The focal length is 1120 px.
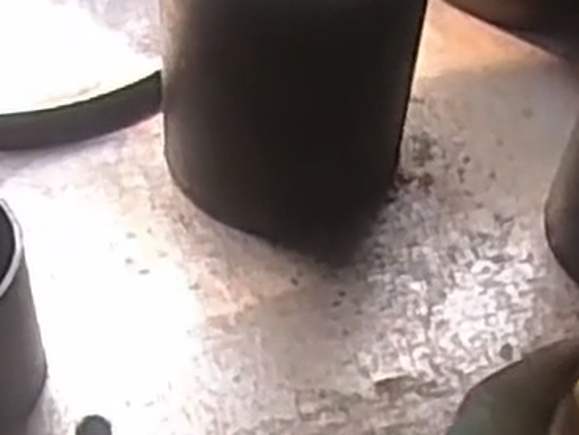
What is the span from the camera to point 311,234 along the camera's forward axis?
508mm

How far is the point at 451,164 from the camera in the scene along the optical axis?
549 mm

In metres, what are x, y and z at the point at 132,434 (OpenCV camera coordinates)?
(-0.062, 0.085, 0.454)

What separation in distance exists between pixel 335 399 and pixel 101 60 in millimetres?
204

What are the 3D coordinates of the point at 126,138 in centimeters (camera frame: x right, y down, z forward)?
(-8.0, -3.9, 54.9)

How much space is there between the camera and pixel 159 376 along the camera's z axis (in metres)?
0.470

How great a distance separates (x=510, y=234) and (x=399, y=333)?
0.078 metres

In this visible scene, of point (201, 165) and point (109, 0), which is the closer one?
point (201, 165)

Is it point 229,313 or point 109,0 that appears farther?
point 109,0

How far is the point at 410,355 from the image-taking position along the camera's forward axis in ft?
1.583

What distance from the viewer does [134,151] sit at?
544mm

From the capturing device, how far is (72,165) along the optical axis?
1.760 ft

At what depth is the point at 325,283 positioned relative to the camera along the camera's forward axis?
0.503 m

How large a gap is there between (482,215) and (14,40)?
0.798 ft

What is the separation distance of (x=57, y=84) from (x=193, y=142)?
78 mm

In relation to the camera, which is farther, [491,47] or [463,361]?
[491,47]

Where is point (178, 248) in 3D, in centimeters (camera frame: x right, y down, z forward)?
(-5.0, 1.4, 50.8)

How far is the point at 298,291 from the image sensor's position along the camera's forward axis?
0.500 m

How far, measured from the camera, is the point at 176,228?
0.516 meters

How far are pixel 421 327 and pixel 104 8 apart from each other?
0.765 ft
